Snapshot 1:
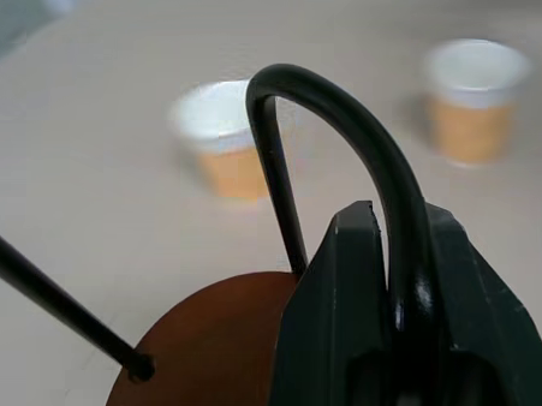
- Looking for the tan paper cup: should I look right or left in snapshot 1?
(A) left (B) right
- (B)
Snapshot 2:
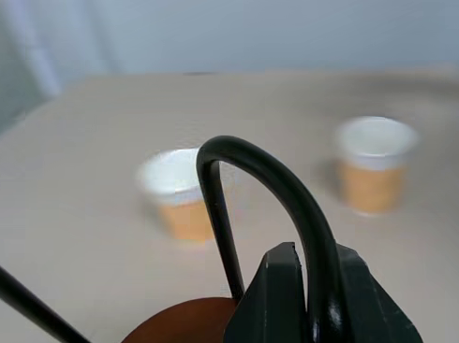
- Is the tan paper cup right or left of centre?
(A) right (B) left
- (A)
